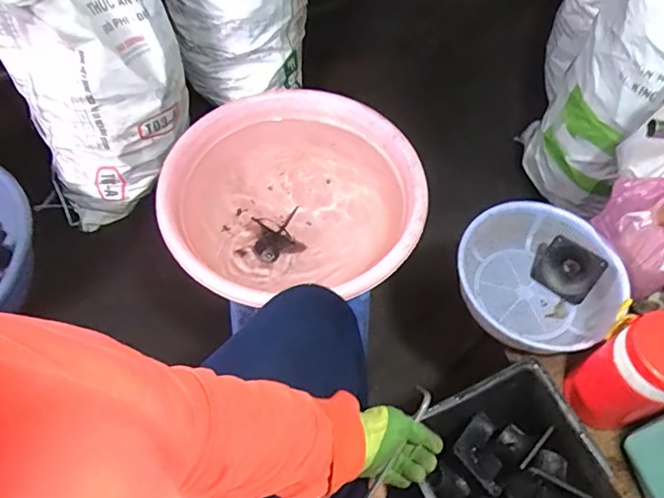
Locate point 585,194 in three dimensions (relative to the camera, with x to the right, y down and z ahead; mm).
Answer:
(643, -137, 1291)

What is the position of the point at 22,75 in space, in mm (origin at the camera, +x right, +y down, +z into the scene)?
(-781, -438, 1288)

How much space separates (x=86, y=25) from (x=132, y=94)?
0.203 metres

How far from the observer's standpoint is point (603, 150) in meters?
1.151

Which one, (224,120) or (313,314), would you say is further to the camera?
(224,120)

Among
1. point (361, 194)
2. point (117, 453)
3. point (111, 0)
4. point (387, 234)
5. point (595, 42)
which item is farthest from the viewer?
point (111, 0)

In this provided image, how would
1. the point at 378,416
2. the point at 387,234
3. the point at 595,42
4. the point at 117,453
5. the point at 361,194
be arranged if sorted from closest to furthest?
1. the point at 117,453
2. the point at 378,416
3. the point at 387,234
4. the point at 361,194
5. the point at 595,42

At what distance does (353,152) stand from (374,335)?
589mm

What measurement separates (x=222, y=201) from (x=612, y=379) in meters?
0.689

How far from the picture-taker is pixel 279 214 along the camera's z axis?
93.3cm

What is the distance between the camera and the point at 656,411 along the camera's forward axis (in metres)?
0.697

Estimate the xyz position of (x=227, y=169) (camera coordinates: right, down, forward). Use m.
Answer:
(-0.193, -0.147, 0.938)

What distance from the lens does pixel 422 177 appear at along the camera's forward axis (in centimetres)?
84.1

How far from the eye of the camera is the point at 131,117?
1284 millimetres

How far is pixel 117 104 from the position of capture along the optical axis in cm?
124.2

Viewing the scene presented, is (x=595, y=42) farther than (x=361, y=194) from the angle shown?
Yes

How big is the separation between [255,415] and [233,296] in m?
0.345

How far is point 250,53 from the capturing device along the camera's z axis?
4.892 feet

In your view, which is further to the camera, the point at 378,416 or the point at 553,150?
the point at 553,150

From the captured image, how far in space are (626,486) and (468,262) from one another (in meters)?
0.397

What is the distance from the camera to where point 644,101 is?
1014mm

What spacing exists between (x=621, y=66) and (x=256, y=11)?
94.7 cm

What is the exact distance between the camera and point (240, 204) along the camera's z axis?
943 mm
